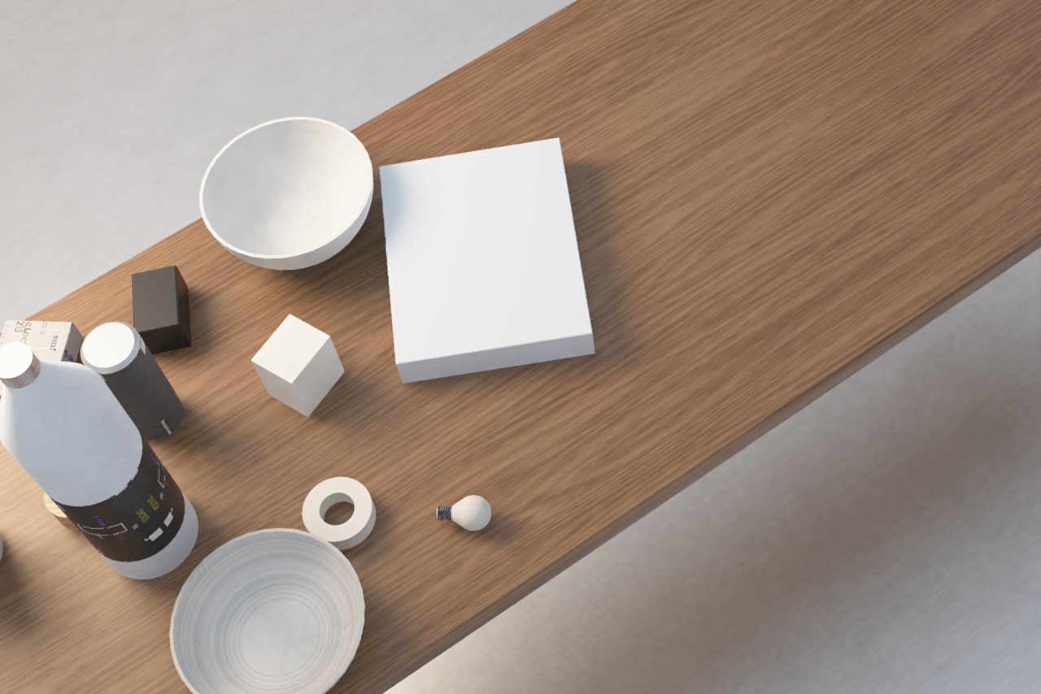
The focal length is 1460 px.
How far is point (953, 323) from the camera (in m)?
2.08
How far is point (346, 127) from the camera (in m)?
2.39
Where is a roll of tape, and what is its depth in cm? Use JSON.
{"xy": [333, 496], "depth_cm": 130.2}
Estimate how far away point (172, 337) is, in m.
1.40
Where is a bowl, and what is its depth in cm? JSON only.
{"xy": [288, 193], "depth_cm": 149.5}
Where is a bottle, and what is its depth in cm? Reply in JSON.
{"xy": [93, 463], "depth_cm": 112.1}
